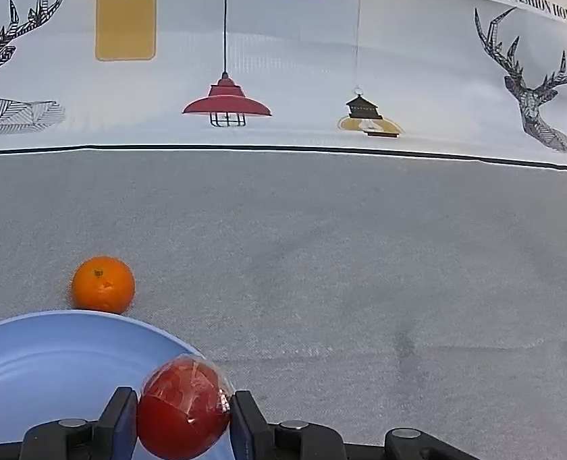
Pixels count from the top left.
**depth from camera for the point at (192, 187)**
38.2 centimeters

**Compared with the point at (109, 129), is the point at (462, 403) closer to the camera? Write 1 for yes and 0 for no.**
1

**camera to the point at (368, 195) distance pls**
40.5 centimeters

